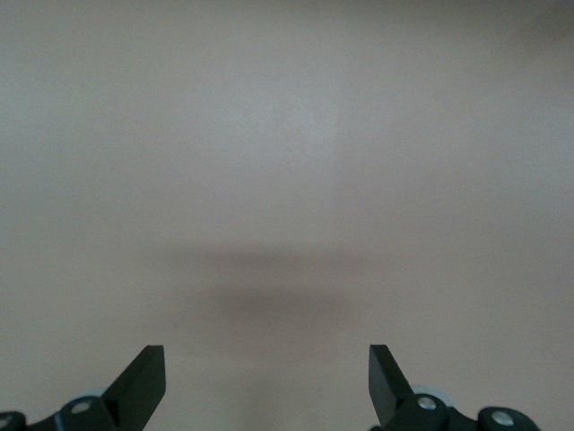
Is the spot at <357, 88> more than 820 mm from where the picture was taken?
1) No
2) Yes
Answer:
1)
Is the spot at <302, 75> more than 1000 mm from where the picture was taken?
1) Yes
2) No
Answer:
2)
Is the spot at <190, 105> more than 1000 mm from where the picture was taken?
1) Yes
2) No
Answer:
2)
Is the spot at <419, 308> more than 700 mm from where the picture was taken?
1) No
2) Yes
Answer:
1)
Is the spot at <210, 237> more than 1000 mm from where the picture was taken?
1) No
2) Yes
Answer:
1)
Is the spot at <557, 256> more than 400 mm from where the picture was taken?
1) Yes
2) No
Answer:
1)
how far away is the spot at <530, 66> from the camera in this shot
1) 263 mm
2) 514 mm
Answer:
2)
Next, the distance between the spot at <302, 75> and the spot at <419, 308>.
1) 641 mm
2) 413 mm
Answer:
2)
